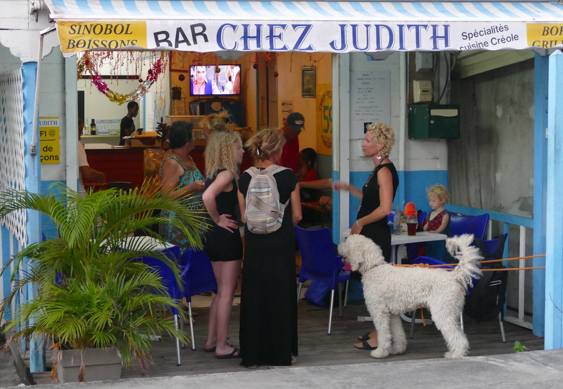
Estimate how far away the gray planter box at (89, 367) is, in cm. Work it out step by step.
Endpoints: (56, 367), (121, 362)
True span ≈ 34.9 cm
Span in pixels = √((121 − 56)² + (367 − 362)²) = 65 px
Focal length ≈ 1320 px
Depth = focal length × true span ÷ span in pixels = 1320 × 34.9 ÷ 65 = 708.7 cm
